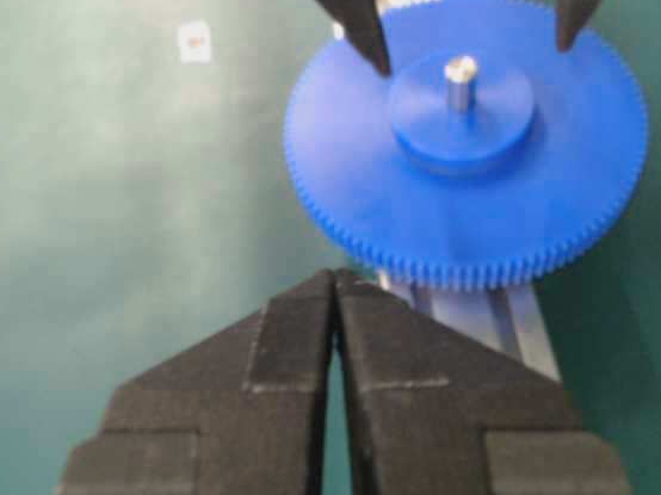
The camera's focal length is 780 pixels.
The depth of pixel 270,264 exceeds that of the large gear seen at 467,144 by 0.05m.
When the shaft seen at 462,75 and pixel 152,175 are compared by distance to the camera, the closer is the shaft seen at 462,75.
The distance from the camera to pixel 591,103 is 0.32m.
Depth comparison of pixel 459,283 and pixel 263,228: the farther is pixel 263,228.
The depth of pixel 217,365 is 0.10m.
